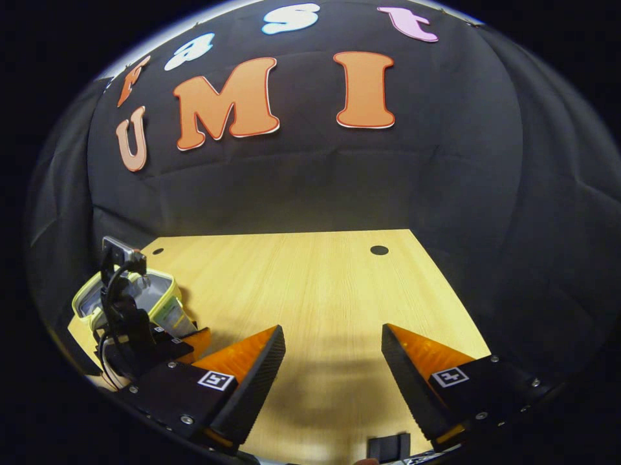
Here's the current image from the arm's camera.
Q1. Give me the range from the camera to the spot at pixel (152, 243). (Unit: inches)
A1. 29.5 inches

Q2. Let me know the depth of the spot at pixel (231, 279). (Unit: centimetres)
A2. 49.7 centimetres

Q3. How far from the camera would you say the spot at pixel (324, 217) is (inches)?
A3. 26.7 inches

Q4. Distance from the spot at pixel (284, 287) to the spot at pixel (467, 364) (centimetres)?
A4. 42.5 centimetres

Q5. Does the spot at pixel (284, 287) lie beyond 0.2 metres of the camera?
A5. yes

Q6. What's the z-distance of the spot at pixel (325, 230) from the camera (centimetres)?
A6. 70.9 centimetres

